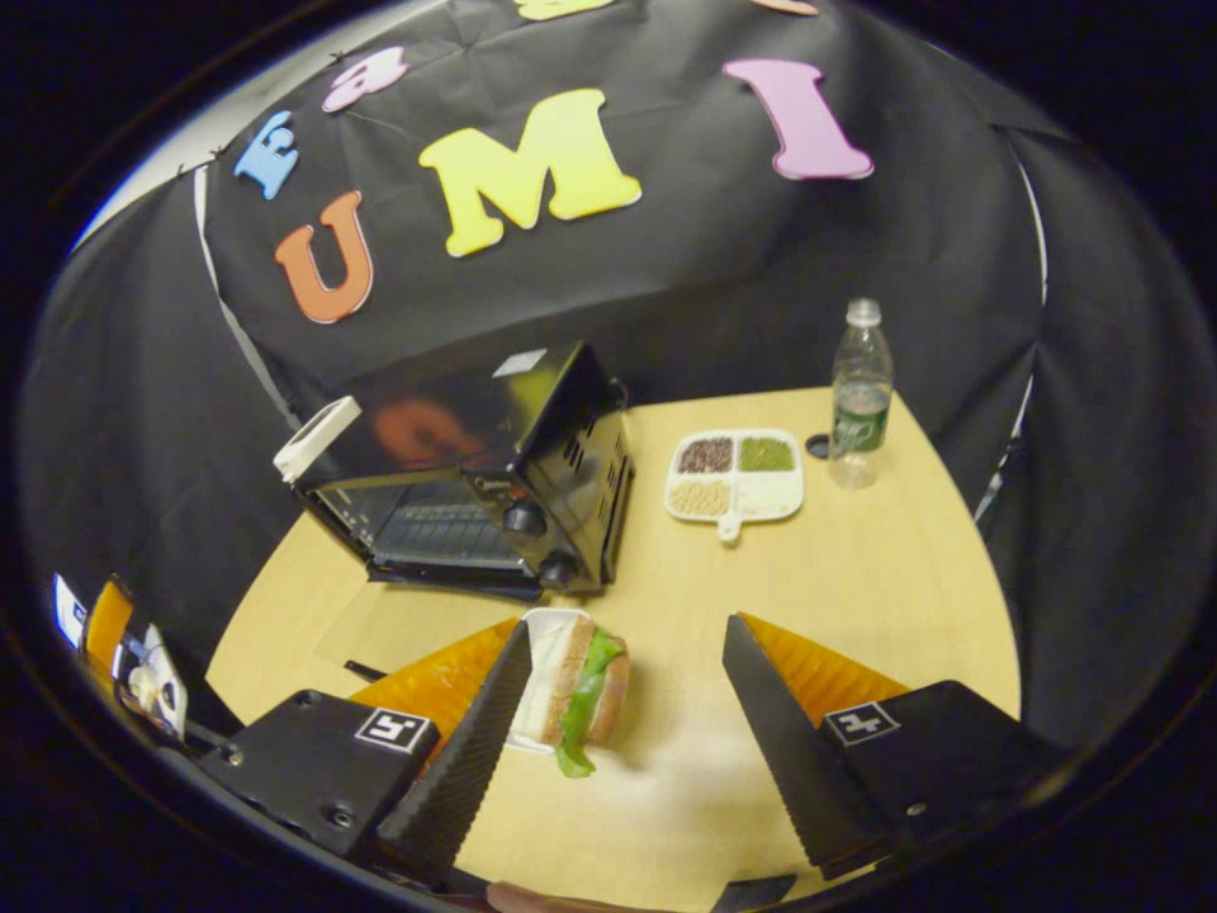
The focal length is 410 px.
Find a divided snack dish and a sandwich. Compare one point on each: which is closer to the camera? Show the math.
Divided snack dish: pixel (720, 492), depth ~ 44.9 cm
Sandwich: pixel (568, 712), depth ~ 20.6 cm
Comparison: 20.6 < 44.9
Closer: sandwich
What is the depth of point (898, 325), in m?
0.544
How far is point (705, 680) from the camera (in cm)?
28.5
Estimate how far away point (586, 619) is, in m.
0.252
